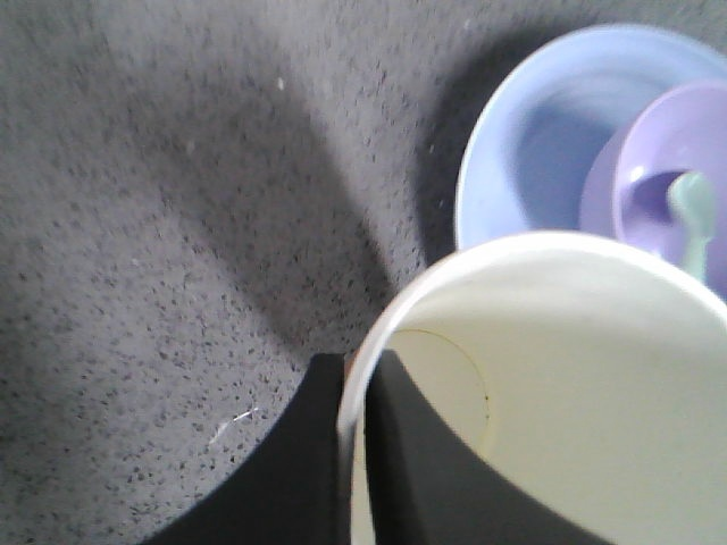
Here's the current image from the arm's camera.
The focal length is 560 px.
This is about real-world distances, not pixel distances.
Q1. What distance is there between the point at column 323, row 376 and the point at column 352, row 199?
A1. It's about 17.5 cm.

Q2. What's the straight distance from the point at column 306, row 242 over to the point at column 261, row 366?
A2. 6.0 cm or so.

Q3. For my depth test, please say which of the point at column 677, row 427 and the point at column 261, row 366 is the farther object.
A3. Probably the point at column 261, row 366.

Q4. Quick one: the point at column 323, row 376 or the point at column 352, row 199, which is farther out from the camera?
A4. Looks like the point at column 352, row 199.

Q5. distance from camera to the point at column 475, row 520?
A5. It's 6.3 cm away.

Q6. How far does the camera sit from the point at column 533, row 301?
A6. It's 13.7 cm away.

Q7. Estimate the distance from the camera to the point at column 306, row 242.
A7. Maybe 26.4 cm.

Q8. How long would a straight line from the point at column 533, row 301 to the point at column 475, row 520 be?
A8. ~8.2 cm

